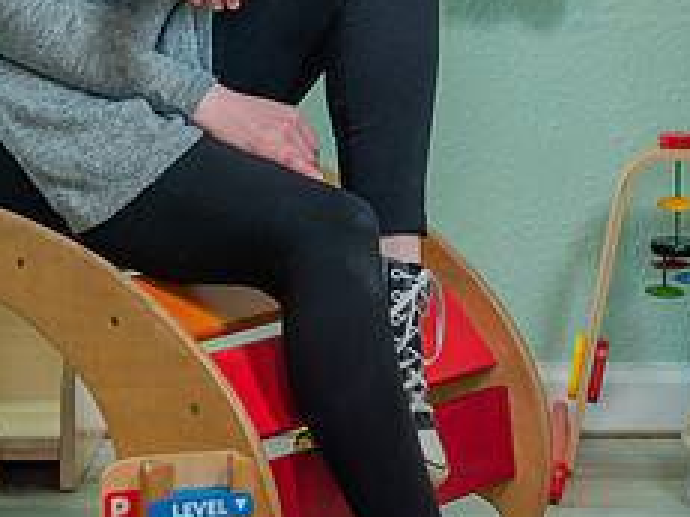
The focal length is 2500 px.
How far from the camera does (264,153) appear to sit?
2.12 meters

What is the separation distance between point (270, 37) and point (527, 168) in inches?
37.6

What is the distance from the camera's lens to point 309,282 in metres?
2.01

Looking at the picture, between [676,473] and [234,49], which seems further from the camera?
[676,473]

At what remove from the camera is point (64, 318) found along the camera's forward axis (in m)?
2.05

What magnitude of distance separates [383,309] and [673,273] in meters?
1.20

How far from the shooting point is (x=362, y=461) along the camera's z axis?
78.9 inches

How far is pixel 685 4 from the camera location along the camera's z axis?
311cm

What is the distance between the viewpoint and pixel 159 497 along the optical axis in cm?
168

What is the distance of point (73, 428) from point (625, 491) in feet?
2.11

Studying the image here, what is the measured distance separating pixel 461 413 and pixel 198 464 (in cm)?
68

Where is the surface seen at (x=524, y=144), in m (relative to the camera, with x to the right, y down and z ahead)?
(0.22, -0.14, 3.14)

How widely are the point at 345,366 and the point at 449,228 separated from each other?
1172mm

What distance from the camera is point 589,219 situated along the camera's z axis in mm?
3154

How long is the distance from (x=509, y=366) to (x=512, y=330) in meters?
0.04

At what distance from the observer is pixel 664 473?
2975 millimetres

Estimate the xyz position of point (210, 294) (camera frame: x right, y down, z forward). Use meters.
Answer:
(-0.12, 0.03, 2.21)

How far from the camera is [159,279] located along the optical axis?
2166 mm

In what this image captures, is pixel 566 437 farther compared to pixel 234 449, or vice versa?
pixel 566 437

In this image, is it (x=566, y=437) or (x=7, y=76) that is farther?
(x=566, y=437)

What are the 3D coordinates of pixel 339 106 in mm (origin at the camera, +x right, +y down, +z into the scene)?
(-5, -133, 2190)
